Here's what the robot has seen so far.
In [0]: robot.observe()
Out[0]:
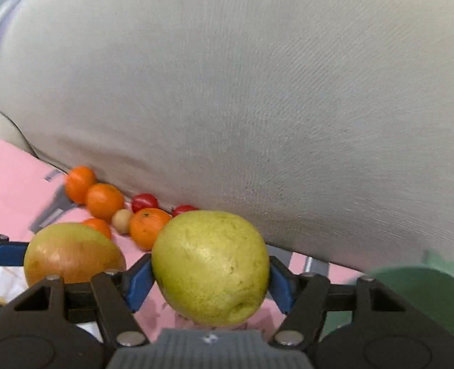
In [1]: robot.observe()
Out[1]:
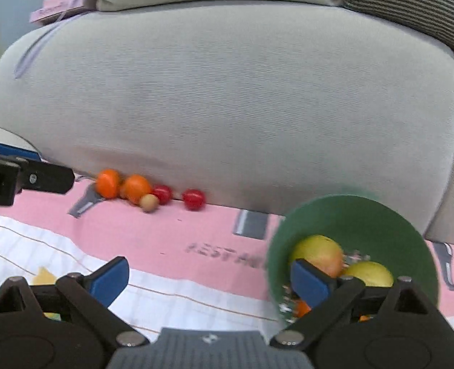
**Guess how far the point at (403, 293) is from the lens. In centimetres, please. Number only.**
7.1

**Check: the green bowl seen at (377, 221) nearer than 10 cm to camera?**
no

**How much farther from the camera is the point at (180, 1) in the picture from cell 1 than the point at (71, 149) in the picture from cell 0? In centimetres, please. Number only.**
5.3

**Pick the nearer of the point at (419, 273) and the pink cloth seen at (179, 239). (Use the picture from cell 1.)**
point at (419, 273)

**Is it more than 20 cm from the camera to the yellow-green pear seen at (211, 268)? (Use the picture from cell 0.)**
no

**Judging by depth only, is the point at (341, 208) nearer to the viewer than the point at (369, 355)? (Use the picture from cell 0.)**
no

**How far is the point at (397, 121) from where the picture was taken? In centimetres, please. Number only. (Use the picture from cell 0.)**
14.1

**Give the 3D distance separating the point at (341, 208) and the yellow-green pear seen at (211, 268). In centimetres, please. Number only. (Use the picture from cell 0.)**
12.5

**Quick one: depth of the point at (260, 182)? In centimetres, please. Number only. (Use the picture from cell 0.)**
20.3

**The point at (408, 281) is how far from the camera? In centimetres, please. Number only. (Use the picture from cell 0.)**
13.2

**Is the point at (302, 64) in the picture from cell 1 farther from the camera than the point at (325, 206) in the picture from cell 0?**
yes

